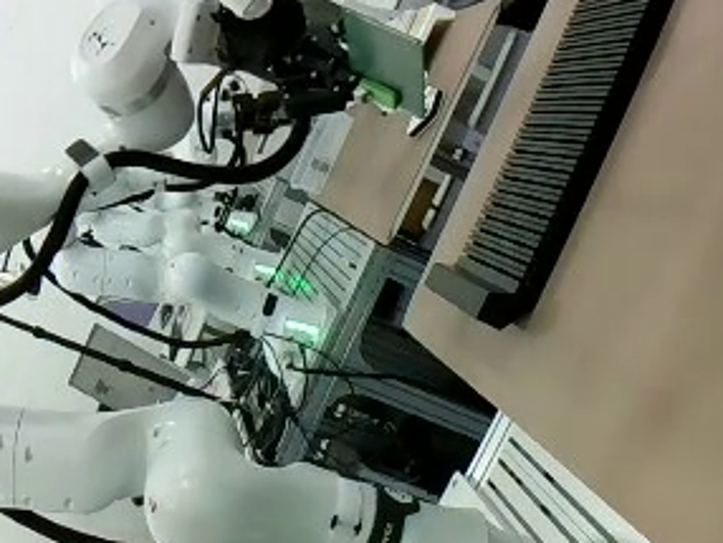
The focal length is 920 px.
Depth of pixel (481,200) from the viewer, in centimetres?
105.1 centimetres

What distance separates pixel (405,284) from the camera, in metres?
2.118 metres

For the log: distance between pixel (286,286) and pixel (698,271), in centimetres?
210.5 centimetres

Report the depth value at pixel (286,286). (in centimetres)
268.0 centimetres

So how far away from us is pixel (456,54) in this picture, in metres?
2.054 metres

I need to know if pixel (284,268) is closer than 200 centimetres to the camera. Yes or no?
no

